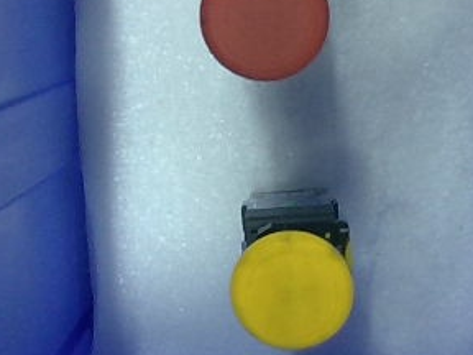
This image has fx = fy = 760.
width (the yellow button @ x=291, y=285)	4 centimeters
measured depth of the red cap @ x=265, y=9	22 centimeters
